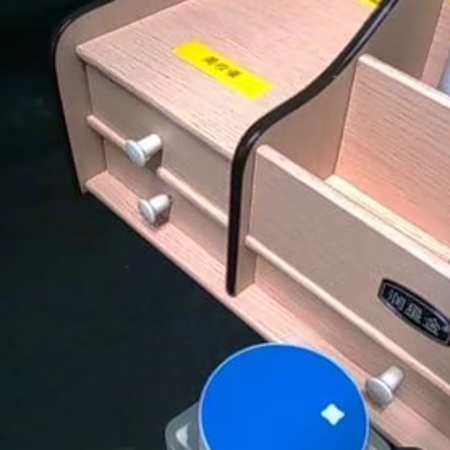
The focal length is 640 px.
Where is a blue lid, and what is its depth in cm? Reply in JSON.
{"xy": [284, 420], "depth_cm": 19.9}
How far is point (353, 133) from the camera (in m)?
0.268
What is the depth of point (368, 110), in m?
0.257
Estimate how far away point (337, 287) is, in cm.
23.9
